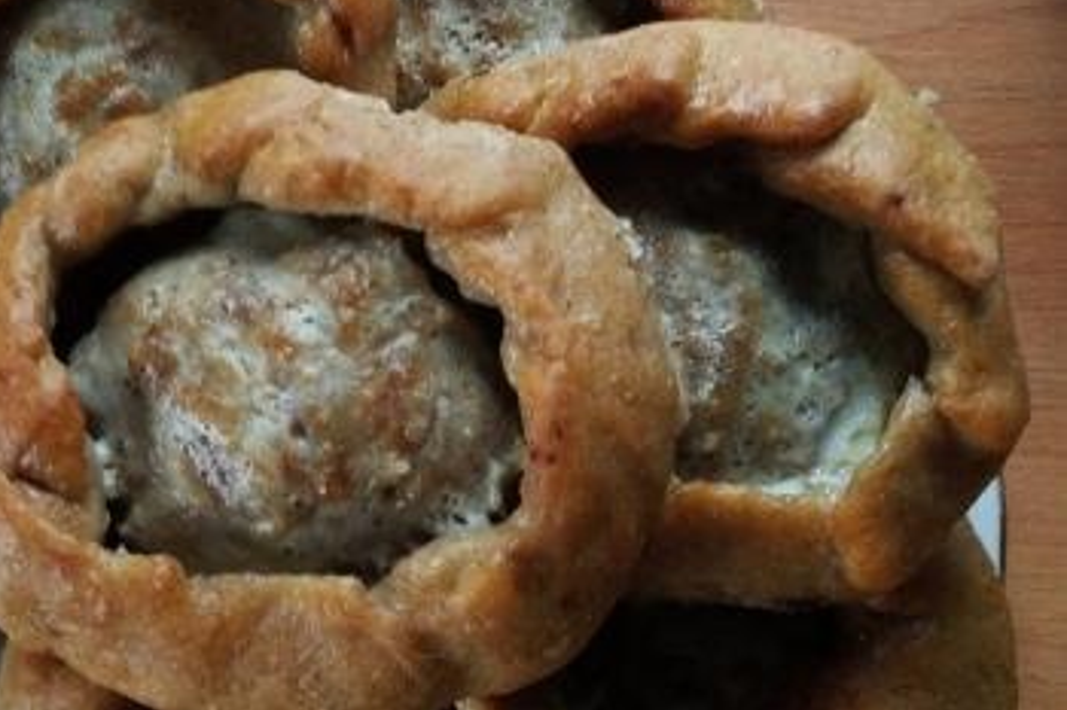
### How far off is pixel (373,431) from whoever took this picture, in cm? Answer in a sentence.
The camera is separated from pixel (373,431) by 47.4 centimetres.

### the depth at the open-faced pie center near (294,403), in cm? Answer in a sentence.
Relative to the camera, the open-faced pie center near (294,403) sits at a depth of 47.7 centimetres.

### I need the actual distance from the open-faced pie center near (294,403) to the scalloped dough ring near (312,617), not the on-screen one. Report lengths in cm. Answer in a sentence.
The actual distance between the open-faced pie center near (294,403) and the scalloped dough ring near (312,617) is close to 3.4 centimetres.

